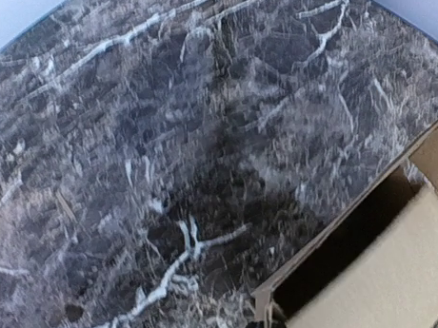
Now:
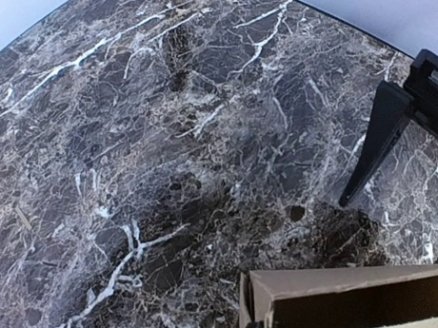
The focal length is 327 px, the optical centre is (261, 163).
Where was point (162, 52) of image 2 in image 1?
[221, 34]
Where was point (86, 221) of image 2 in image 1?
[137, 213]
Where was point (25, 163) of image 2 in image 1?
[67, 143]
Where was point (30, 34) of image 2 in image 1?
[73, 3]
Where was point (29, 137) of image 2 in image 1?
[73, 115]
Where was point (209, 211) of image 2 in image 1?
[273, 212]
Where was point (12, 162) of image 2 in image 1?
[53, 141]
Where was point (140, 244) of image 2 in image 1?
[197, 243]
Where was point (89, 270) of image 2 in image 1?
[138, 267]
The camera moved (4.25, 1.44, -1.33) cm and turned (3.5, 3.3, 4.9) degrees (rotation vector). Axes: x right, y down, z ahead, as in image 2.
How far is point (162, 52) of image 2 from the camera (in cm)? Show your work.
In image 1: (221, 34)
Lens distortion: too large to triangulate
Depth by eye ≈ 36.5 cm
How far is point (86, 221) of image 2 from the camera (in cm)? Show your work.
In image 1: (137, 213)
Lens distortion: too large to triangulate
Depth by eye ≈ 25.6 cm
